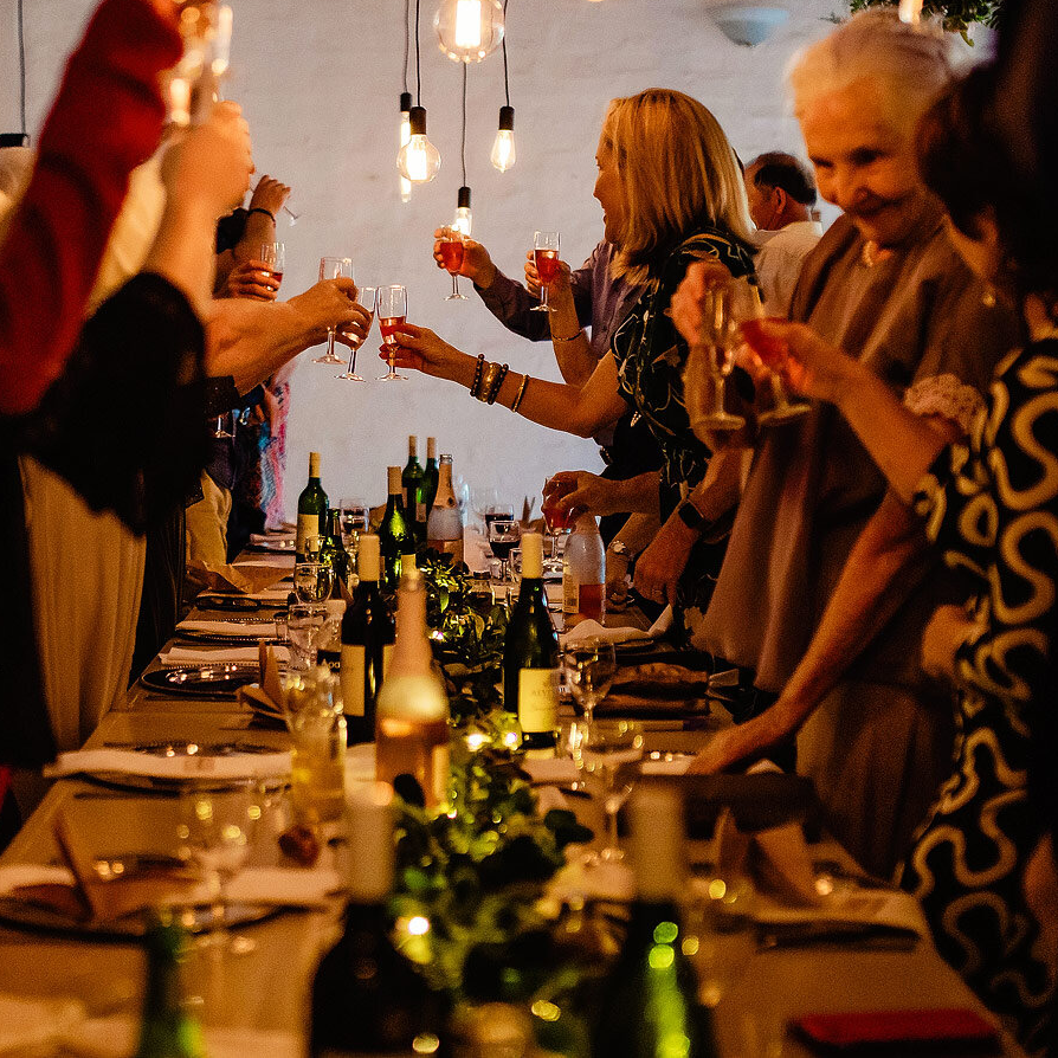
For my lab report, what is the width of the green wine bottle at 531,653? Reply in plain English. About 0.3 ft across.
Wider than 0.55 ft? I mean the white wine bottle at 414,703. Yes or no? No
Is it the white wine bottle at 414,703 or the wine glass at 220,844 that's larger? Reply in plain English. The white wine bottle, in real size.
How wide is the wine glass at 220,844, so I know how far to open the claw? Reply in plain English. My estimate is 0.2 ft.
Along whichever side is longest, how long is the green wine bottle at 531,653? Reply in plain English. 1.0 ft or so.
